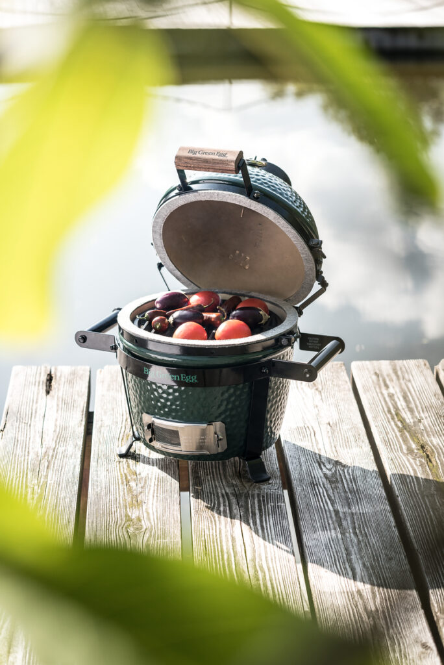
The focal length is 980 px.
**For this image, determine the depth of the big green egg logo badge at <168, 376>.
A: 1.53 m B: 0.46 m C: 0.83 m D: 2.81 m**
A

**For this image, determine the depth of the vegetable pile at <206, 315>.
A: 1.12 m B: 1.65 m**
B

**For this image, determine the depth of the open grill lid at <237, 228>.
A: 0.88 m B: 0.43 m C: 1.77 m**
C

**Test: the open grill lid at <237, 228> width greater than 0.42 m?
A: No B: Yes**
A

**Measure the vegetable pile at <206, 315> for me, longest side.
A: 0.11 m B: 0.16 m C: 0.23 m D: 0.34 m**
C

